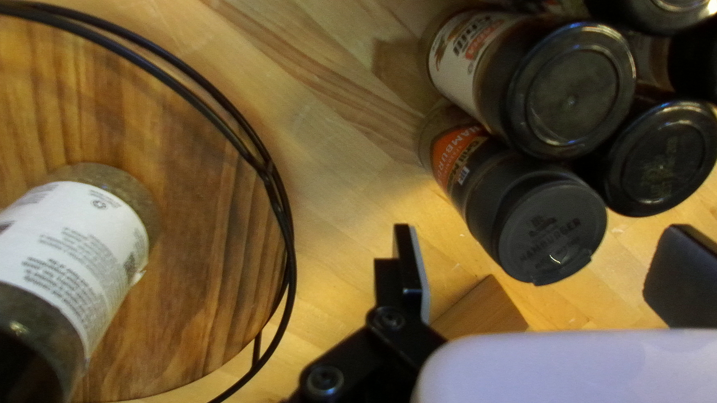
What's the range from the camera to the grey-lidded jar near column 551, row 229? Answer: 14.7 cm.
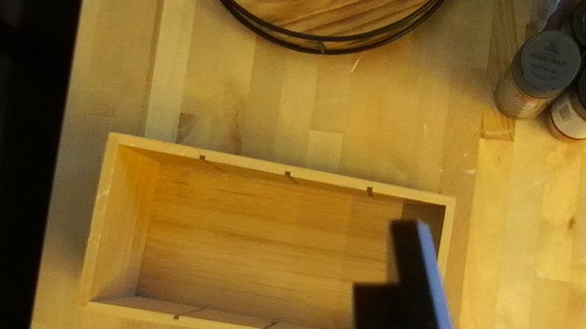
What's the range from the camera to the surface at column 447, row 49? Answer: 64.9 cm.
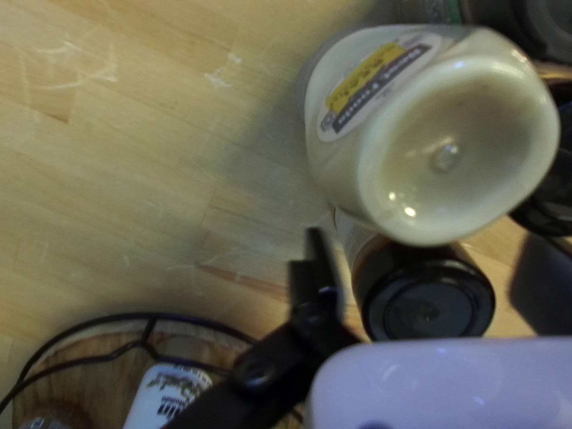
What's the range from the camera to the black-capped jar near column 428, row 306? Answer: 14.7 cm.
